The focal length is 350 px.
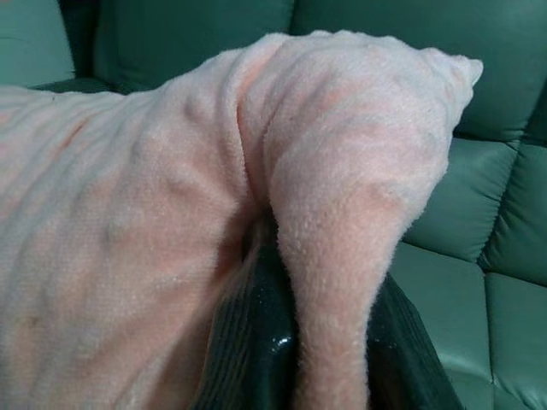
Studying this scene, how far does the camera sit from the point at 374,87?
0.084 meters

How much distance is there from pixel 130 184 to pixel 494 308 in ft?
2.774

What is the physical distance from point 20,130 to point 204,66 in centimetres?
9.1

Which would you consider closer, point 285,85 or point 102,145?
point 285,85

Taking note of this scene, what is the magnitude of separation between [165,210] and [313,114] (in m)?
0.046

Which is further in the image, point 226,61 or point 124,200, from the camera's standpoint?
point 226,61

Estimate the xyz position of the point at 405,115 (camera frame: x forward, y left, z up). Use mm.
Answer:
(79, -29, 19)

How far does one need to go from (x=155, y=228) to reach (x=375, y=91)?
0.065 m

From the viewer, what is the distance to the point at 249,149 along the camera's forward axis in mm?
97

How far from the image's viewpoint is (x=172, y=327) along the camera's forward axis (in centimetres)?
8.5

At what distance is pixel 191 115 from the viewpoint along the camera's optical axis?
106mm

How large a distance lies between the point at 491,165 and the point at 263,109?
0.920 meters

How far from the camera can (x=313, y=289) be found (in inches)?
2.34

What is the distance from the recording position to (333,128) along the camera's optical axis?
2.89 inches

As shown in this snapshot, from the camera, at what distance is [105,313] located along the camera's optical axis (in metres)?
0.083

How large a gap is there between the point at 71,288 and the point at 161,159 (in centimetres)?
4.0

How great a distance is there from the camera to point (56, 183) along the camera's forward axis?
0.373 feet

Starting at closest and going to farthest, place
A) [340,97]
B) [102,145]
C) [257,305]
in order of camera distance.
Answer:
[257,305]
[340,97]
[102,145]

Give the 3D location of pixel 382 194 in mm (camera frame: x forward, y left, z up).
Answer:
(62, -19, 1)

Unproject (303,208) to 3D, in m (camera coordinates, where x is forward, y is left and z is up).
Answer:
(0.064, -0.005, -0.001)

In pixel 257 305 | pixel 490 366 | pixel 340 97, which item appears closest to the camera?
pixel 257 305

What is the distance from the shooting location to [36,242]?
0.097 meters
